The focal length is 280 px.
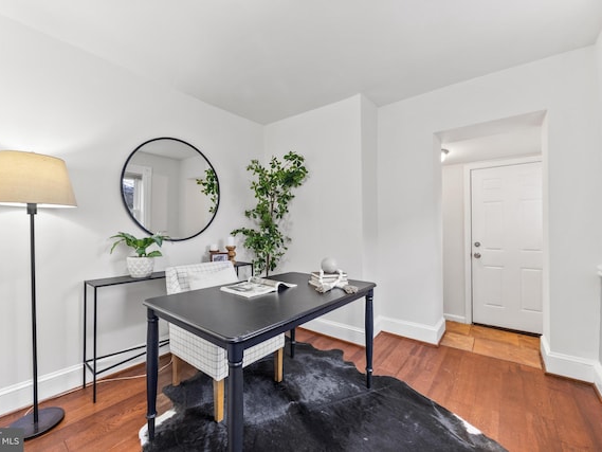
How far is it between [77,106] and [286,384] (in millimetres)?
2470

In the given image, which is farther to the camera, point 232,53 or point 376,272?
point 376,272

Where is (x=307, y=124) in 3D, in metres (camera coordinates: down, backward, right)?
(-1.12, -3.11, 0.06)

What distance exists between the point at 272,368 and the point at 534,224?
3369mm

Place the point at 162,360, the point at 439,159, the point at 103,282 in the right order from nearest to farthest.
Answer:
the point at 103,282 < the point at 162,360 < the point at 439,159

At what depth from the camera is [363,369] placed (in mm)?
2244

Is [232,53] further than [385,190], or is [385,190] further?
[385,190]

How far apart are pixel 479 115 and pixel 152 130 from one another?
283 centimetres

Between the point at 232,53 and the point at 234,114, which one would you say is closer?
the point at 232,53

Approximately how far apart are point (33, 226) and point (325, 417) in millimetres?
2017

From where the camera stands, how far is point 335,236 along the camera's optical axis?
2.89 meters

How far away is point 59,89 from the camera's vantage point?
185cm

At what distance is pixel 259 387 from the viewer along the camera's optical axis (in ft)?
6.36

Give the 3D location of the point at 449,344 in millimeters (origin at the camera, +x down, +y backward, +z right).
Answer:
(1158, -2811, 1439)

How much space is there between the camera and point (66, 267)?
187 cm

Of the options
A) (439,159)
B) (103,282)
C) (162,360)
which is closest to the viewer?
(103,282)

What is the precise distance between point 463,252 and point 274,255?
2.52 meters

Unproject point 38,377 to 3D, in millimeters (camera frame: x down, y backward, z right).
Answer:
(984, -1748, -1710)

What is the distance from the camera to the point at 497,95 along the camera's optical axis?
2428 mm

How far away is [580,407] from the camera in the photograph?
1.85 m

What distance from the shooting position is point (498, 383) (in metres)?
2.12

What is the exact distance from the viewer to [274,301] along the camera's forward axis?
1533 millimetres

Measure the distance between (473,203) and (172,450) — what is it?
13.0 feet
